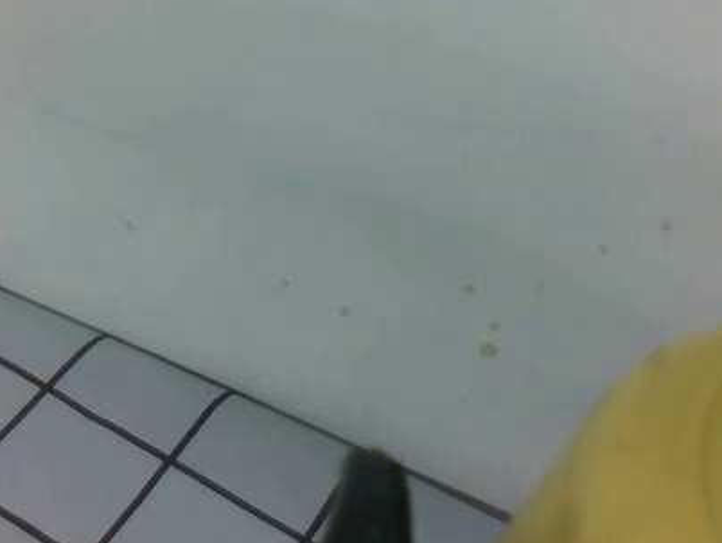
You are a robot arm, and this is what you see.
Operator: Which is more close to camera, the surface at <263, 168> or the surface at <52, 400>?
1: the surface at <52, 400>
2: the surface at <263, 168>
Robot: 2
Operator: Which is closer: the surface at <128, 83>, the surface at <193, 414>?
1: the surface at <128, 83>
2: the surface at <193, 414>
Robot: 1
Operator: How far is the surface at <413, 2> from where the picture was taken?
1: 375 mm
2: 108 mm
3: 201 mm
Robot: 3
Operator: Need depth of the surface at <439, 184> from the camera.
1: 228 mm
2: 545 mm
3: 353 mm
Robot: 1
